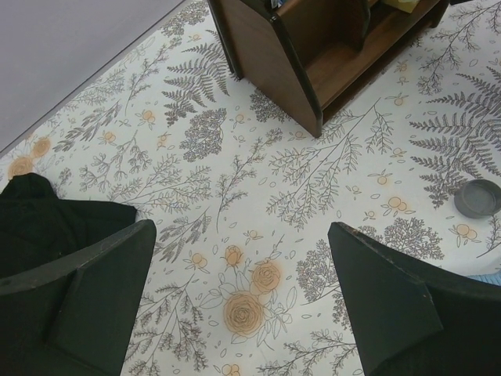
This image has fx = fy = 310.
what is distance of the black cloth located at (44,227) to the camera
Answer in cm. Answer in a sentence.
Along the camera's viewing axis, the black cloth located at (44,227) is 34.6 cm out.
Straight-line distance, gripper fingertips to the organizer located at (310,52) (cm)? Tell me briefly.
The organizer sits 21.5 cm from the gripper's fingertips.
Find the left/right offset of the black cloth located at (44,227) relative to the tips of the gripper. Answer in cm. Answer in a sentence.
The left/right displacement of the black cloth located at (44,227) relative to the tool tip is 22.7 cm to the left.
